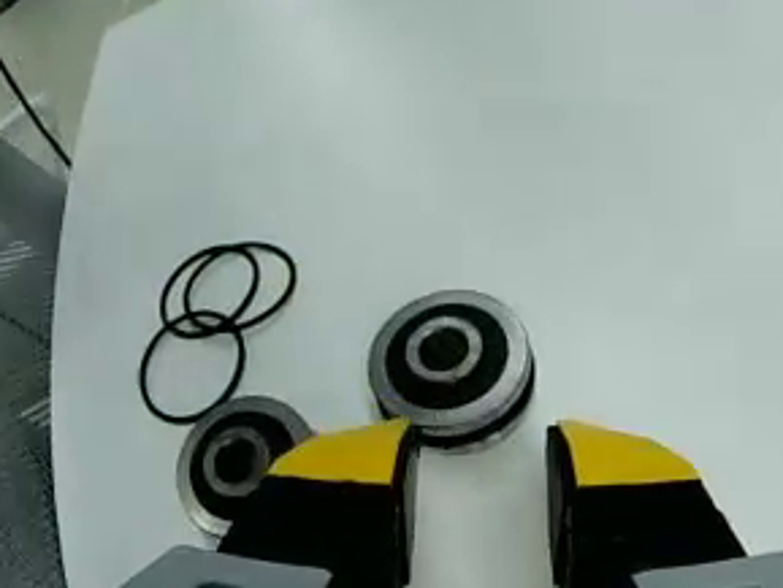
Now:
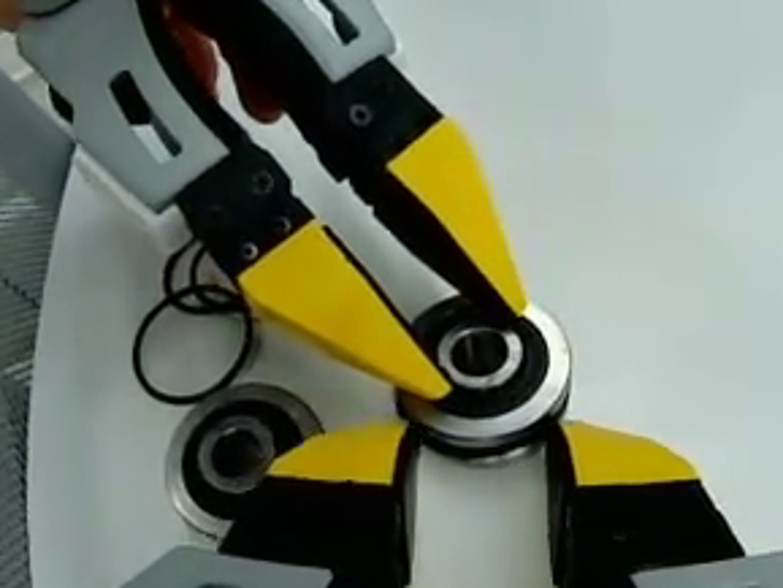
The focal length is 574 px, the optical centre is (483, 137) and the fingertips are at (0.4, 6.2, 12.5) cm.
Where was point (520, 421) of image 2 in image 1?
[486, 406]
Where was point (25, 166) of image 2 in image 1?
[21, 213]
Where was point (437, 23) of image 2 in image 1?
[404, 29]
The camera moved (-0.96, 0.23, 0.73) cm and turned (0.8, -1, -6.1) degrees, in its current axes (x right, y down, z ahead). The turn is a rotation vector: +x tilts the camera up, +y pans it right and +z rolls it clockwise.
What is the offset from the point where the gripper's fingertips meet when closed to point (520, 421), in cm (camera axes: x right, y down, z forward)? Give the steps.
In image 1: (486, 406)
Lens distortion: too large to triangulate
Depth ≈ 11.2 cm
Right of the camera ≈ 0.8 cm
Down from the camera ≈ 6.1 cm
From the fingertips = (right, down, depth) − fingertips = (0.8, 6.1, 11.2) − (0.4, 6.2, 12.5) = (0.4, -0.1, -1.3) cm
If I closed now, would that point be between the fingertips? yes
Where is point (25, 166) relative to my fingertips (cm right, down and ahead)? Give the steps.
In image 1: (21, 213)
Lens distortion: too large to triangulate
Depth ≈ 22.5 cm
Right of the camera ≈ -23.5 cm
Down from the camera ≈ 1.5 cm
From the fingertips = (right, down, depth) − fingertips = (-23.5, 1.5, 22.5) − (0.4, 6.2, 12.5) = (-23.9, -4.7, 10.0) cm
If I closed now, would that point be between the fingertips? no
